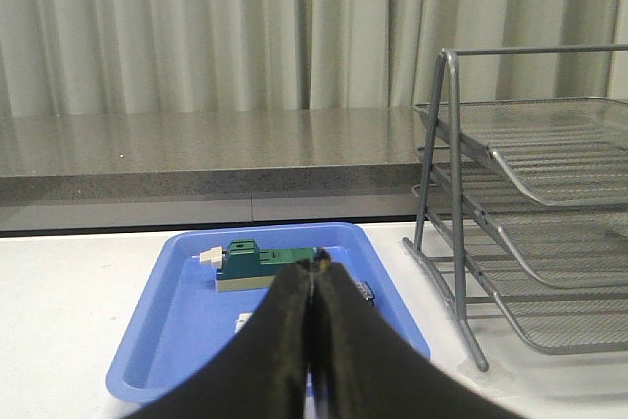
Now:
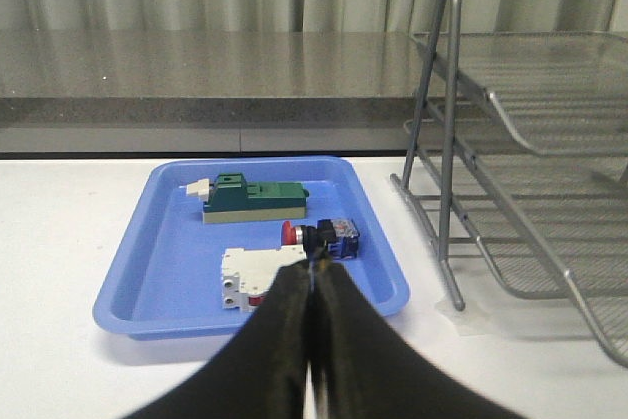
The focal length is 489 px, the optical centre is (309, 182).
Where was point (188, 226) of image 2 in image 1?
[201, 294]
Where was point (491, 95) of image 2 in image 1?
[494, 153]
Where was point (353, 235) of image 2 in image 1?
[368, 297]
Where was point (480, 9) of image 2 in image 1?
[478, 83]
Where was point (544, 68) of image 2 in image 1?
[545, 129]
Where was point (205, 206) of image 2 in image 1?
[218, 274]
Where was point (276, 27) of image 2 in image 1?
[284, 106]
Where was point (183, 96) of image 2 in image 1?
[197, 169]
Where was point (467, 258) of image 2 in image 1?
[487, 319]
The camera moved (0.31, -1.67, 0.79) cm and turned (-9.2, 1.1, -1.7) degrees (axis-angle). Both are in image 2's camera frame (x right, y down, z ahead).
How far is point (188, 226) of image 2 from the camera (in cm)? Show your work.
Same point in image 1: (201, 294)
Lens distortion: small
With the camera's turn undone = (201, 294) rotated by (9.2, -1.1, 1.7) degrees = (192, 211)
Parallax in y = 211 − 226 = -15 px
Pixels from centre = 211 − 182 = 29 px
Depth = (focal length × move down − pixels from centre × move ahead) ÷ parallax = (489 × (-1.67) − 29 × 0.79) ÷ (-15) = (-816.63 − 22.91) ÷ (-15) = -839.54 ÷ (-15) = 56.0 cm
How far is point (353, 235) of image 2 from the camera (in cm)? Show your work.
Same point in image 1: (368, 297)
Lens distortion: small
With the camera's turn undone = (368, 297) rotated by (9.2, -1.1, 1.7) degrees = (355, 218)
Parallax in y = 218 − 235 = -17 px
Pixels from centre = 218 − 182 = 36 px
Depth = (focal length × move down − pixels from centre × move ahead) ÷ parallax = (489 × (-1.67) − 36 × 0.79) ÷ (-17) = (-816.63 − 28.44) ÷ (-17) = -845.07 ÷ (-17) = 49.7 cm
